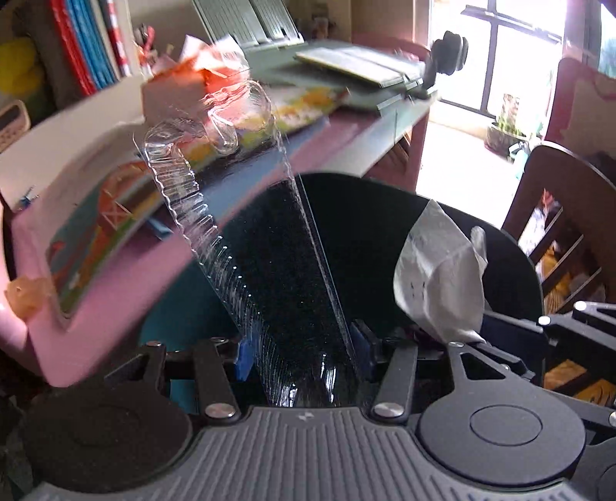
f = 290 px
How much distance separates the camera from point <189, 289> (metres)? Somewhere near 0.168 metres.
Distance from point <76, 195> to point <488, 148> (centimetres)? roughly 261.4 centimetres
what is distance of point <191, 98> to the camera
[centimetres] Estimated at 24.6 centimetres.
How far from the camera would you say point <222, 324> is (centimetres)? It's 21.0 centimetres away.
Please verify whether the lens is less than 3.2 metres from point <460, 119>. Yes.
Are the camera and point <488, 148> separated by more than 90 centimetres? Yes.
